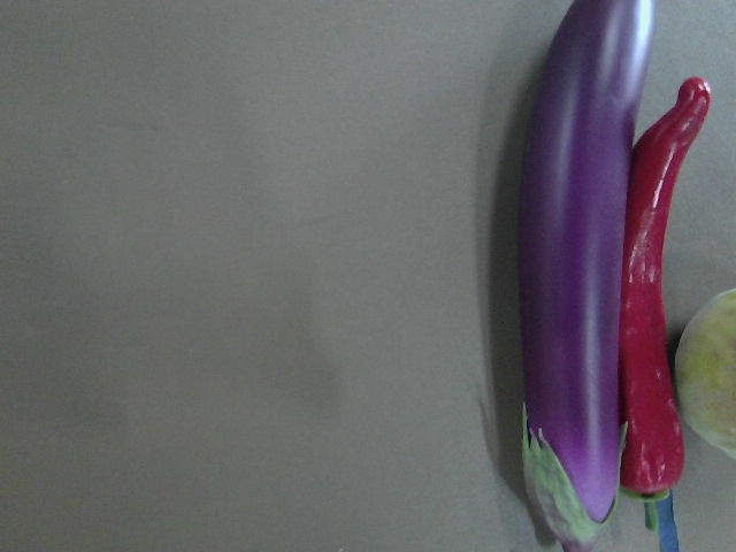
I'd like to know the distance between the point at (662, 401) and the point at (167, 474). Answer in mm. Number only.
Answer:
213
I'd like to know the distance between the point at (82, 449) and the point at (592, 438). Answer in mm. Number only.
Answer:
209
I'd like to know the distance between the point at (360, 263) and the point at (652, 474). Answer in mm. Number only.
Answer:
152
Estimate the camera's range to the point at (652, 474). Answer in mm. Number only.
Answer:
223
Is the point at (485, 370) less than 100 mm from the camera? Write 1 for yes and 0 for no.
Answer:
0
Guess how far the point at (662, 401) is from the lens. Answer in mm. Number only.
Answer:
227
